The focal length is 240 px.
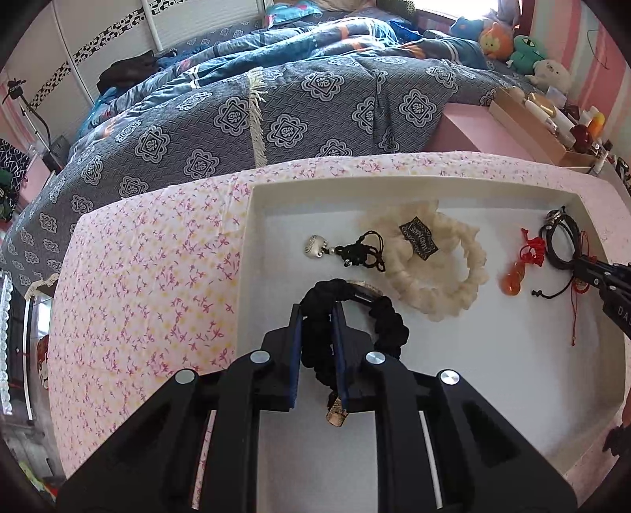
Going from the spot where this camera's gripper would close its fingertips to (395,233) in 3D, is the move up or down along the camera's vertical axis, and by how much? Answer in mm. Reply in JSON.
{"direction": "up", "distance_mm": 46}

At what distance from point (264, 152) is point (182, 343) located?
41.9 centimetres

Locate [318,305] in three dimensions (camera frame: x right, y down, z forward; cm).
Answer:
(0.2, 2.6, 11.8)

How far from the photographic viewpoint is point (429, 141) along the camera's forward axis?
1.512 ft

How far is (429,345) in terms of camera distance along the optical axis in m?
0.13

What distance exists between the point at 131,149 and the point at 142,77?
1.45 m

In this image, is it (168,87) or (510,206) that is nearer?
(510,206)

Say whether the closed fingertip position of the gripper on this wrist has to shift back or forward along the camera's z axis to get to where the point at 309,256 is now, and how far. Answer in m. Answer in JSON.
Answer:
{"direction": "forward", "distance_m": 0.026}

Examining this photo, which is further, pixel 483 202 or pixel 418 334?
pixel 483 202

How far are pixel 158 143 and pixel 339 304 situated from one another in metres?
0.46

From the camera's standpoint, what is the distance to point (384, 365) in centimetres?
7.1

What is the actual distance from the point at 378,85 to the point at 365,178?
37.6 cm

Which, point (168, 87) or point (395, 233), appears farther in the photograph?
point (168, 87)

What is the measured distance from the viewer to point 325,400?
0.12 m

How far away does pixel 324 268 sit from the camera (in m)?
0.15

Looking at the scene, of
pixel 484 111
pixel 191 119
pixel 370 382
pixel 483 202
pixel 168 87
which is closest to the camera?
pixel 370 382

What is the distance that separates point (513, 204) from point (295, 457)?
0.831 feet

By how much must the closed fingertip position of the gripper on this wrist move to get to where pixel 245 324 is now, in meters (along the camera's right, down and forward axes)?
(-0.035, 0.002, -0.015)

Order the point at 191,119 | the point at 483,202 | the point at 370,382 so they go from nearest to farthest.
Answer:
the point at 370,382 → the point at 483,202 → the point at 191,119

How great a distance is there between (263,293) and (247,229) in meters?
0.04

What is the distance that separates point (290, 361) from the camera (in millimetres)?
76

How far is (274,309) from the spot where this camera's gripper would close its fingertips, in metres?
0.03

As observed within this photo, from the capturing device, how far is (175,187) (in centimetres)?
20.7

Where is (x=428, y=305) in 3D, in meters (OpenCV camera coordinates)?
(0.062, 0.029, 0.122)

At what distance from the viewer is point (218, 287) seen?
15.3 cm

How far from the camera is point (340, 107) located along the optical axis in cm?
41.6

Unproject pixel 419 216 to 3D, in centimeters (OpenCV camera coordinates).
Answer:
(6.6, -2.2, 14.4)
